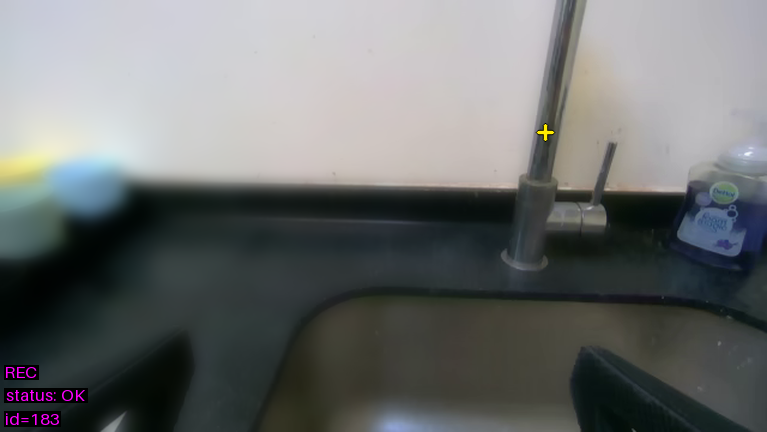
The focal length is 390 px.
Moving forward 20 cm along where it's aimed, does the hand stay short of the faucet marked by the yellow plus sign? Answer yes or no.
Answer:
Yes
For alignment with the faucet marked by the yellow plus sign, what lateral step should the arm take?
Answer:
Right by 15.9 cm
